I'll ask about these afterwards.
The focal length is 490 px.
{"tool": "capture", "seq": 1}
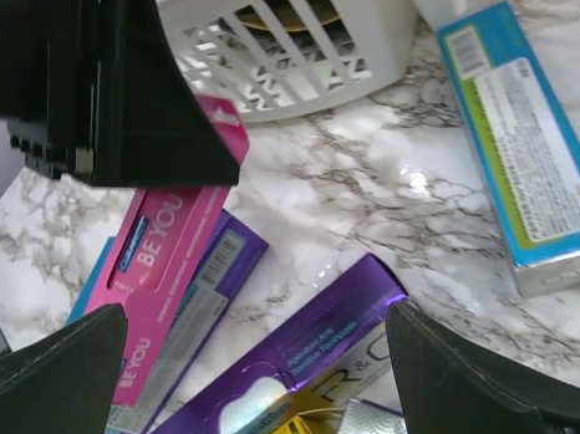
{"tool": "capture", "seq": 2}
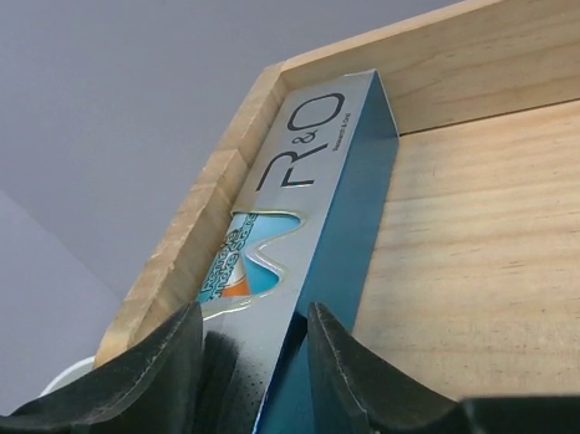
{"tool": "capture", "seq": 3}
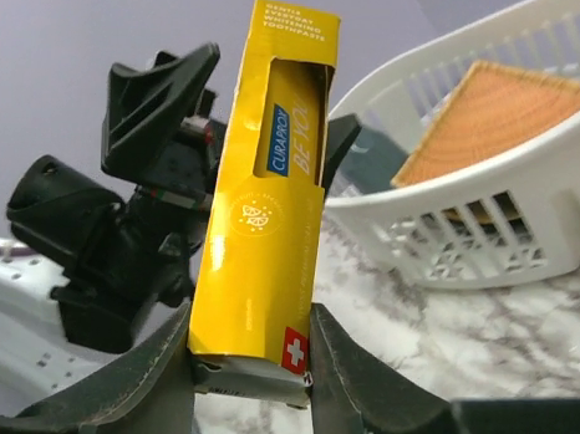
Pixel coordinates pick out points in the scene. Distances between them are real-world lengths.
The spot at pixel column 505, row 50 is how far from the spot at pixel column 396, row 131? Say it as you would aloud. eighteen centimetres
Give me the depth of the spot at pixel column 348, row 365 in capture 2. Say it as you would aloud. nine centimetres
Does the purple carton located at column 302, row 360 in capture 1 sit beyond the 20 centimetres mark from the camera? yep
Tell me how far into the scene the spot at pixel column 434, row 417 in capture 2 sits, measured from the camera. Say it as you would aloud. seven centimetres
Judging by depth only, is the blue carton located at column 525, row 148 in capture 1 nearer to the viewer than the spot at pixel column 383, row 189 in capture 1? yep
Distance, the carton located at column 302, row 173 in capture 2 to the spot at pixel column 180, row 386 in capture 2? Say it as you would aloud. eleven centimetres
